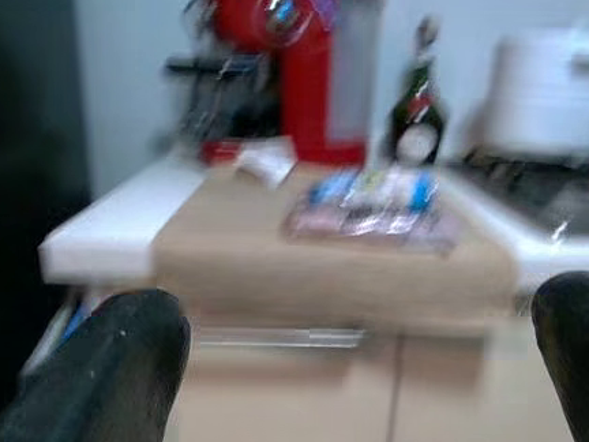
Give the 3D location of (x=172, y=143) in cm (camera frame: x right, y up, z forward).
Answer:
(-20.9, 13.1, 96.7)

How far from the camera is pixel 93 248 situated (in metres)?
0.481

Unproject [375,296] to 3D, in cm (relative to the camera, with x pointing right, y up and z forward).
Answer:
(7.1, -6.7, 48.3)

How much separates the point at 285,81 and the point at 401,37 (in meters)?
0.271

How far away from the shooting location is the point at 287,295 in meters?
0.485

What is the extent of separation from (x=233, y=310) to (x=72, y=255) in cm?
14.6

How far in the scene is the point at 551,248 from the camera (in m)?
0.522

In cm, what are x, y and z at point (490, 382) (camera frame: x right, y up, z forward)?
(19.8, -16.4, 54.4)

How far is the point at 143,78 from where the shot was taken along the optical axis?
0.940 m

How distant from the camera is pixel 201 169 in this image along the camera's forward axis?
76.9 centimetres

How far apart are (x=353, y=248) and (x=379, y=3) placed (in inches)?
18.87

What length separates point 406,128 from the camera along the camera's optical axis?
35.10 inches

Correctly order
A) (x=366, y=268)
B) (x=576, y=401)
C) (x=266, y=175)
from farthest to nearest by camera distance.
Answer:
1. (x=266, y=175)
2. (x=366, y=268)
3. (x=576, y=401)

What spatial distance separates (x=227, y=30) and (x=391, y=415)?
0.547 m

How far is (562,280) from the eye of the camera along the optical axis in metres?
0.095

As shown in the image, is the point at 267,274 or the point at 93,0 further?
the point at 93,0

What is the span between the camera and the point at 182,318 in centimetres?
9.7

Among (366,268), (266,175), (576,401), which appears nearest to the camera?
(576,401)

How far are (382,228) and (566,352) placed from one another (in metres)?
0.400

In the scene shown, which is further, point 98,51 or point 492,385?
point 98,51

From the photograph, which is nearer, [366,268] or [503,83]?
[366,268]

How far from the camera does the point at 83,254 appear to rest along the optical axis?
1.582 ft

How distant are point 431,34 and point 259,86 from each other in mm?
281
